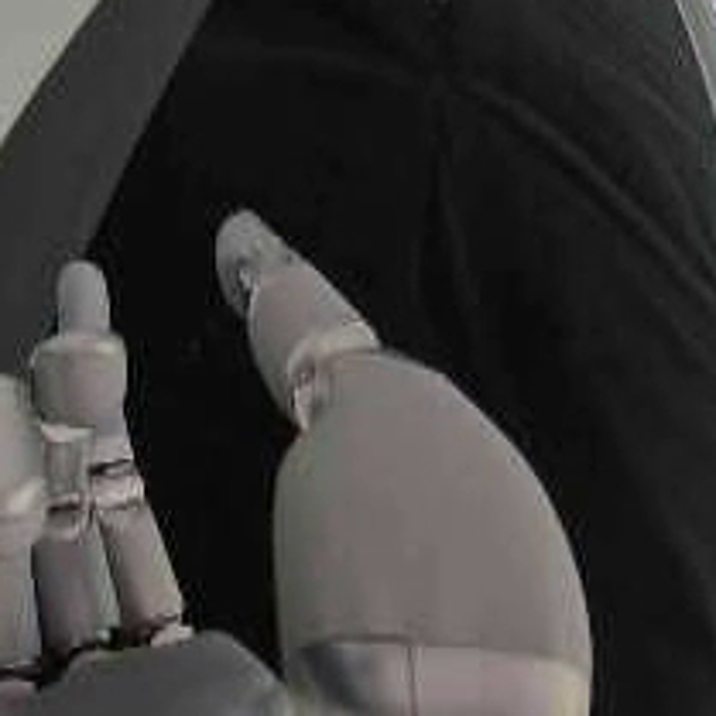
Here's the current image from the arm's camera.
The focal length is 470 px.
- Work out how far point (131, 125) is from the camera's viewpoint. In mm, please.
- 356 mm
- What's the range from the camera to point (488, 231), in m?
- 0.854 m
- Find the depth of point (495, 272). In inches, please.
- 33.1 in
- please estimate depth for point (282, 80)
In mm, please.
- 781 mm
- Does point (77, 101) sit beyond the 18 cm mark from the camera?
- yes
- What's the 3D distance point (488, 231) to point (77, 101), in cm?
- 74.1 cm
